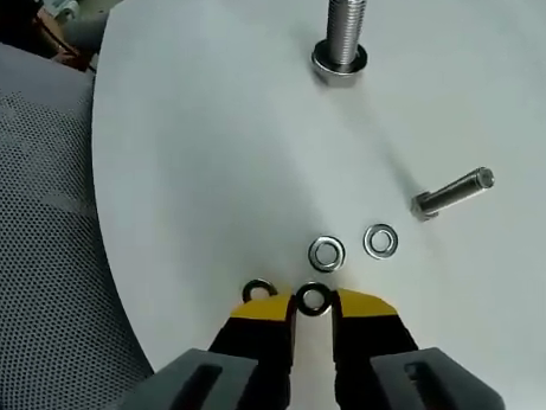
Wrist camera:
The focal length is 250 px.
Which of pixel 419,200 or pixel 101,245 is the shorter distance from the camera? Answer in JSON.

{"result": "pixel 419,200"}

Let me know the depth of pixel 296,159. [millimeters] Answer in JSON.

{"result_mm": 146}

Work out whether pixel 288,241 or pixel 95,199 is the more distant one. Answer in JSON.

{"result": "pixel 95,199"}

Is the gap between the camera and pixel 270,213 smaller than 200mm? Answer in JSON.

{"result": true}

